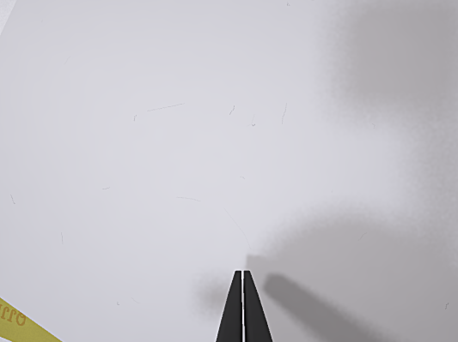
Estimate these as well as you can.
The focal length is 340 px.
pixel (415, 61) along-axis offset from the fingertips: 1.2 in
pixel (364, 67) along-axis offset from the fingertips: 1.2 in
pixel (300, 262) along-axis offset from the fingertips: 0.3 in
pixel (415, 61) alignment move from the gripper axis: 2.8 in to the right, 3.3 in up
Wrist image vertical direction from the tool axis for pixel (364, 67): up
sideways and up-down fingertip shift to pixel (300, 262): 1.0 in to the right, 0.1 in up
pixel (364, 67) left-right relation to gripper: right
